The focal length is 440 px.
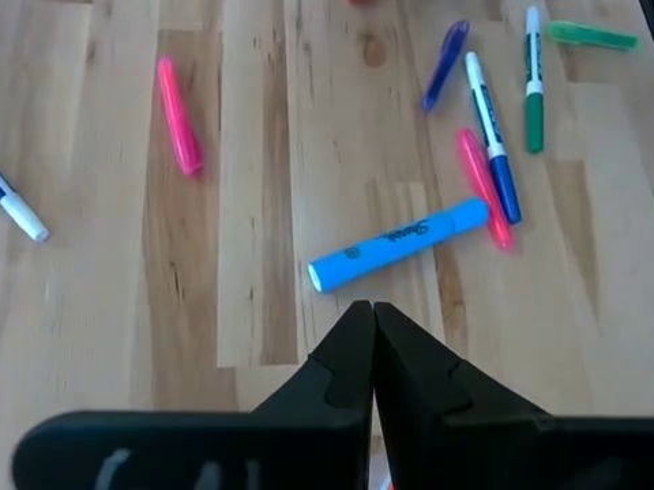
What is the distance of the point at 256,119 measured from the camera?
0.963 ft

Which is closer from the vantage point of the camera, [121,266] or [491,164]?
[121,266]

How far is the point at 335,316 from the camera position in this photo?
0.840ft

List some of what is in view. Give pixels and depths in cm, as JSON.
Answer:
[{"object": "blue highlighter", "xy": [397, 245], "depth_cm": 26.2}]

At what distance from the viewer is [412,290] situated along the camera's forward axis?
0.267m

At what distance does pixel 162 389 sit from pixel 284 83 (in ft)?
0.686

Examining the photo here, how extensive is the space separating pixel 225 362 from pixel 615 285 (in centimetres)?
25.4

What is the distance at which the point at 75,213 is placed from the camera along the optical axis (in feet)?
0.843

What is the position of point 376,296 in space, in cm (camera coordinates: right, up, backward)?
(3.0, -3.1, -26.3)

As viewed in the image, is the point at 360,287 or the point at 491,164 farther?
the point at 491,164

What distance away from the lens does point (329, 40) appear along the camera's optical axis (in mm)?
324

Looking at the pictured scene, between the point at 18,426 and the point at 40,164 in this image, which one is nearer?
the point at 18,426

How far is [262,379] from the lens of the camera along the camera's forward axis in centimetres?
23.9

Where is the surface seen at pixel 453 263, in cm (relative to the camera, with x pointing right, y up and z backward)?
(8.0, -1.2, -27.7)

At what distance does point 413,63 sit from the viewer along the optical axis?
32.6cm

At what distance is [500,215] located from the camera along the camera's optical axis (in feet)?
0.936

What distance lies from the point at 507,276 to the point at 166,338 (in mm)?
208

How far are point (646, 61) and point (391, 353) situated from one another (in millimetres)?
416
